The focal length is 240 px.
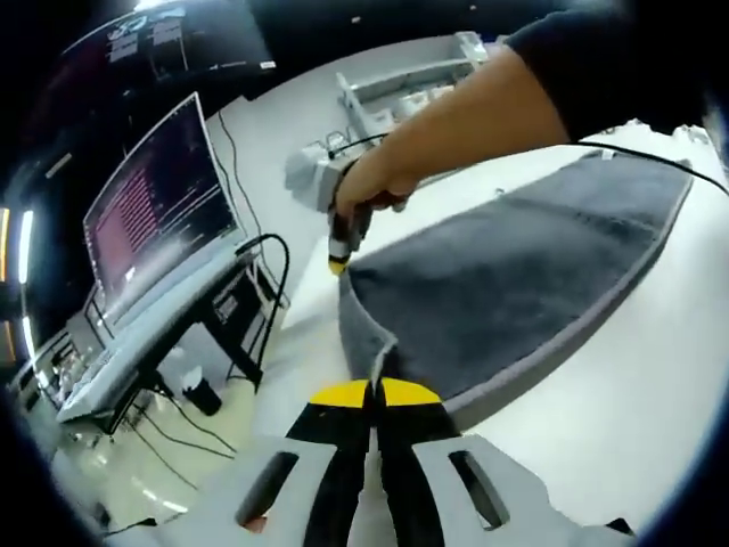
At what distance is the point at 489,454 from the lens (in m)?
0.054

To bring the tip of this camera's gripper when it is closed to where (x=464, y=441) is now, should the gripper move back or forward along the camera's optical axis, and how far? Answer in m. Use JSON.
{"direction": "back", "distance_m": 0.065}

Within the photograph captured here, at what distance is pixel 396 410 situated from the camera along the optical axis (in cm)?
8.2

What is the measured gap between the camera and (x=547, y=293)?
0.143 metres

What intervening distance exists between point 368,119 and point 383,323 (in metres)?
2.345

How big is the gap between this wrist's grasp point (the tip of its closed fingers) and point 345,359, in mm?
84

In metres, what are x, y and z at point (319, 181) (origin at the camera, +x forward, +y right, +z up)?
(0.267, -0.057, 0.106)

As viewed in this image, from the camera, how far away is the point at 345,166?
10.49 inches

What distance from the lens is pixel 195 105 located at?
0.686 feet

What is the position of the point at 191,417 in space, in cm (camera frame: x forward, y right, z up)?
(141.0, -153.1, -125.4)

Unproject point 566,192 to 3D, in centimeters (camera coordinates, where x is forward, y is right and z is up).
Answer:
(27.6, 31.5, 12.9)

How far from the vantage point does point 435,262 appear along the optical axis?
27.1 centimetres

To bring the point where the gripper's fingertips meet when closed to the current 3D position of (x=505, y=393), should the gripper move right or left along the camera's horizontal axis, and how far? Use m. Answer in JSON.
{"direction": "right", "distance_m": 0.077}

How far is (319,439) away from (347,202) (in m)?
0.244

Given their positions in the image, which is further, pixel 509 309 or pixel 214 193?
pixel 214 193

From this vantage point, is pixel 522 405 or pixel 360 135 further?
pixel 360 135

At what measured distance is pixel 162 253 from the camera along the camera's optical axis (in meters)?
0.238

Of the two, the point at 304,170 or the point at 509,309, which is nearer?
the point at 509,309

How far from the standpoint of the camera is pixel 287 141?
232.8cm

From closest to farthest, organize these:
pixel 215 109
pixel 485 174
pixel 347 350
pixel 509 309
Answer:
pixel 509 309, pixel 347 350, pixel 485 174, pixel 215 109

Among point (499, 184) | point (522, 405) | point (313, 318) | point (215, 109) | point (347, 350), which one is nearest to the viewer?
point (522, 405)

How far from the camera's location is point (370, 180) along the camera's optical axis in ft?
0.779

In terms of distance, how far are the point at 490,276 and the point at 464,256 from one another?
0.059m

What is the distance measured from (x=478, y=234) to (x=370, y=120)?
222.7cm

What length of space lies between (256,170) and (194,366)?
6.768ft

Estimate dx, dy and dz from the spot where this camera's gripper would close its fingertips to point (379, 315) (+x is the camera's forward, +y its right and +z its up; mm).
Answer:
(100, 13, 11)

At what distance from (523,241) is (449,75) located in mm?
3117
